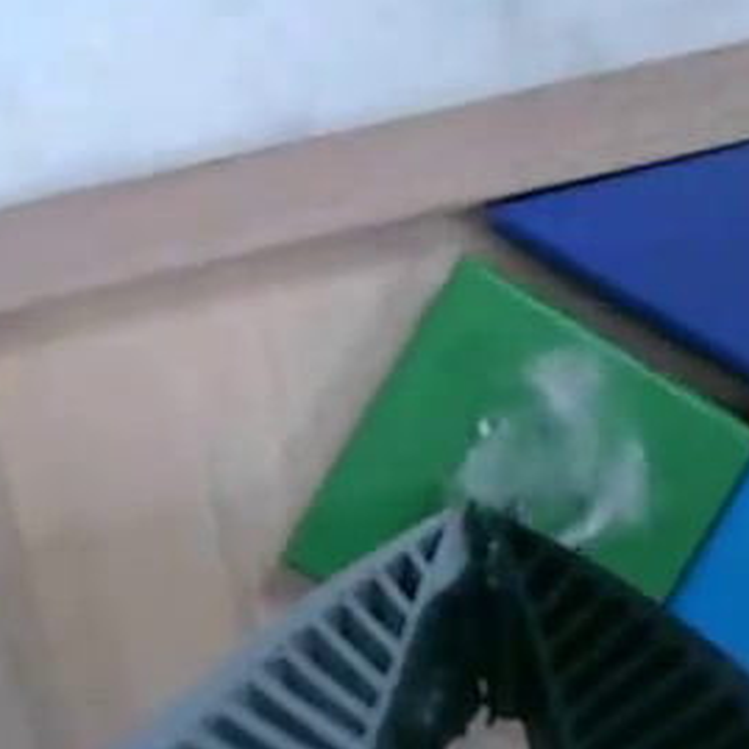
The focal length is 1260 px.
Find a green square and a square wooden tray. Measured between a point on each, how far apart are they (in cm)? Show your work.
Green square: at (508, 399), depth ≈ 11.7 cm
Square wooden tray: at (112, 382), depth ≈ 11.8 cm
Offset across the image ≈ 3.7 cm
Depth offset = 11.8 - 11.7 = 0.1 cm
Straight-line distance = sqrt(offset across the image^2 + depth offset^2) = sqrt(3.7^2 + 0.1^2) = 3.7 cm
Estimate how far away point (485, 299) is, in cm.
11.6
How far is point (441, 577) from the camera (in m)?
0.113
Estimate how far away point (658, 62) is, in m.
0.117
